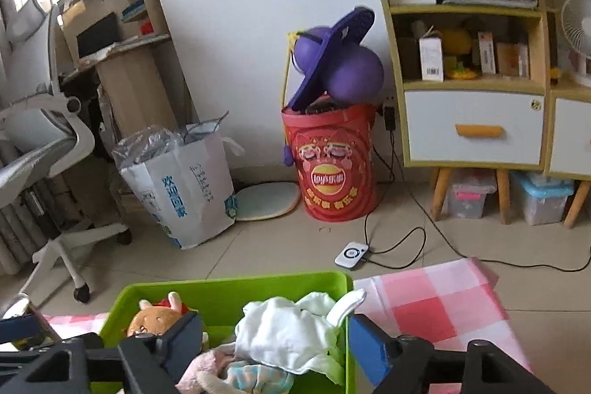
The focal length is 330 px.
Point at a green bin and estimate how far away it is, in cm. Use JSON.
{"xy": [220, 299], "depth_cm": 33.5}
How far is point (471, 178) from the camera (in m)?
0.794
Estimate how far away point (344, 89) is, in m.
0.758
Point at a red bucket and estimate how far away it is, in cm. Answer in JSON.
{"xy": [330, 144], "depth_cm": 86.3}
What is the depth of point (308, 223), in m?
1.039
